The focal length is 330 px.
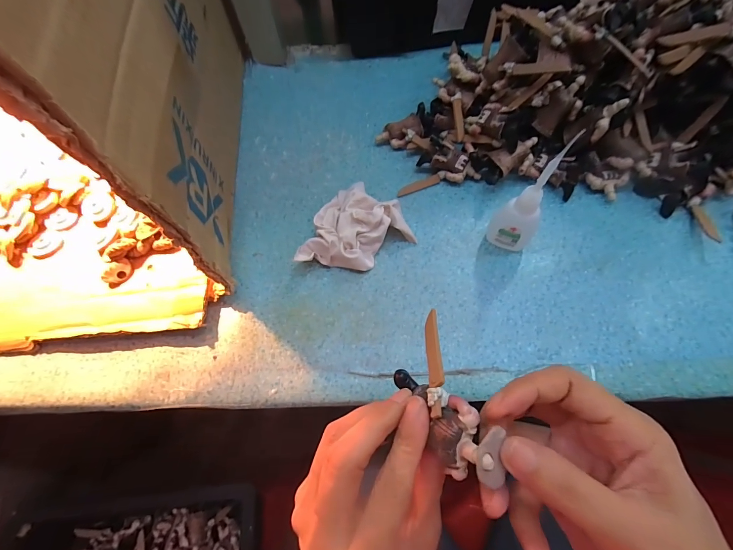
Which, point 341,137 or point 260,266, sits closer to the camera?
point 260,266

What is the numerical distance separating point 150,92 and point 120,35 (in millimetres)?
28

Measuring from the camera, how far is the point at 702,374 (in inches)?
9.35

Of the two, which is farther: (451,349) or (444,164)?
(444,164)

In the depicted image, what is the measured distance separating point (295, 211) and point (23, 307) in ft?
0.814

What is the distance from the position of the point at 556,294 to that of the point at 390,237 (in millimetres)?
147

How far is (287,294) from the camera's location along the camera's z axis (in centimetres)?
28.1

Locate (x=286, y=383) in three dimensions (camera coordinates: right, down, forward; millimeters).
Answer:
(-61, 83, 251)

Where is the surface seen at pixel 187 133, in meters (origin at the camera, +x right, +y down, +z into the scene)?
(-0.127, -0.101, 0.232)

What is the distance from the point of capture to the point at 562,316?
0.857 feet

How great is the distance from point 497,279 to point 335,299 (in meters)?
0.139

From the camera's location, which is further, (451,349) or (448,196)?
(448,196)

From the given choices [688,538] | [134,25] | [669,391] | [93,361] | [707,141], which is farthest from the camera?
[707,141]

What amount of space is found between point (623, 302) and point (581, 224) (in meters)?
0.077

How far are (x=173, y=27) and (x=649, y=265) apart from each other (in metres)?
0.409

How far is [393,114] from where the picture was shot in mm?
366

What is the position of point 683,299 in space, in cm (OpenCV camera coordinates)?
(25.1, 1.9, 25.8)

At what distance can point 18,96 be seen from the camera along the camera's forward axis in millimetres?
105

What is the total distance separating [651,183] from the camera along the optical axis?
0.298 meters

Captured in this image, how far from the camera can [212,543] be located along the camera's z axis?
0.442 metres

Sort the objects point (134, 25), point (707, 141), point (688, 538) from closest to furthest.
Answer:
point (688, 538) → point (134, 25) → point (707, 141)

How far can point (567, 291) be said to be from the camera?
0.879 feet

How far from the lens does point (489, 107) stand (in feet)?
0.998
